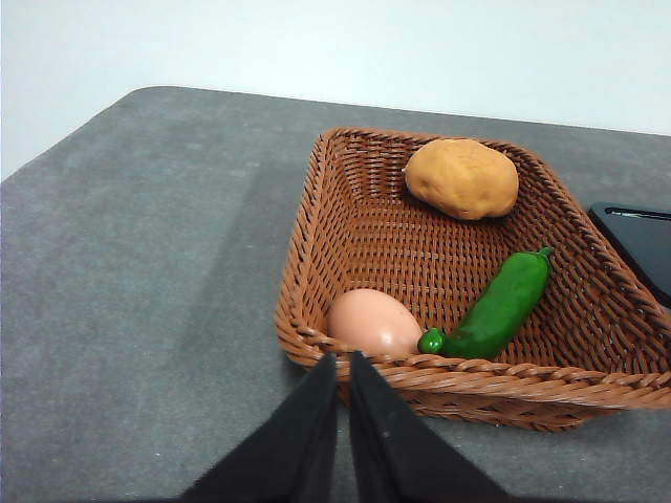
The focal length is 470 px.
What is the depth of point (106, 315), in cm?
29.0
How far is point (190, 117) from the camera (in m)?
0.591
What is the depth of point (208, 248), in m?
0.359
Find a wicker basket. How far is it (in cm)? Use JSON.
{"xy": [315, 262], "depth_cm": 27.1}
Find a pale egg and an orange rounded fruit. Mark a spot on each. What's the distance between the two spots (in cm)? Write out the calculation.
Pale egg: pixel (372, 322), depth ≈ 24.9 cm
Orange rounded fruit: pixel (461, 178), depth ≈ 37.2 cm
Gap in the image plane ≈ 12.2 cm
Depth gap = 37.2 - 24.9 = 12.3 cm
Total distance = √(gap in the image plane² + depth gap²) = √(12.2² + 12.3²) = 17.3 cm
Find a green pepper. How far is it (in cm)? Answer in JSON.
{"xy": [499, 308], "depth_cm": 27.4}
